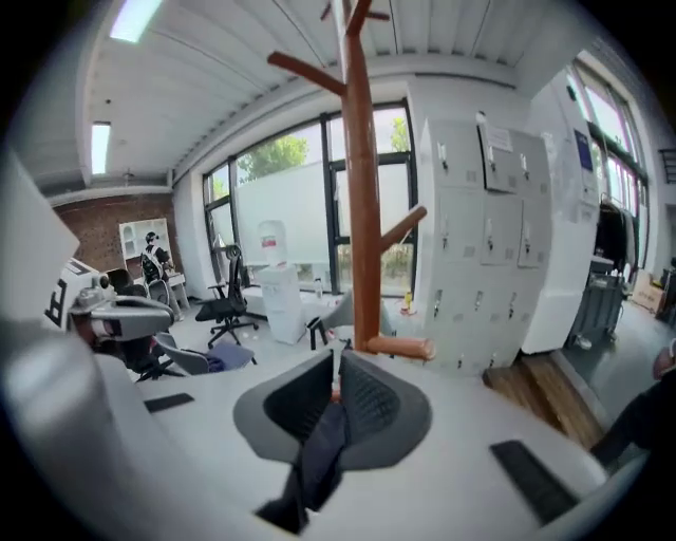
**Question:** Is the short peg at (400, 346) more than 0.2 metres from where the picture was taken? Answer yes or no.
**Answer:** no

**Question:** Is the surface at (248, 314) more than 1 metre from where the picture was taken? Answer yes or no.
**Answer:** yes

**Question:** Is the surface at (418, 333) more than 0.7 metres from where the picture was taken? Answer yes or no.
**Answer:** yes

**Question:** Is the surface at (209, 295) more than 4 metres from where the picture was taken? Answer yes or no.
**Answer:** no

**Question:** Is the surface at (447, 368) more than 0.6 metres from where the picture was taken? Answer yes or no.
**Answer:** yes

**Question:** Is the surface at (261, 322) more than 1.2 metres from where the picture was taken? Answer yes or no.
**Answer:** yes

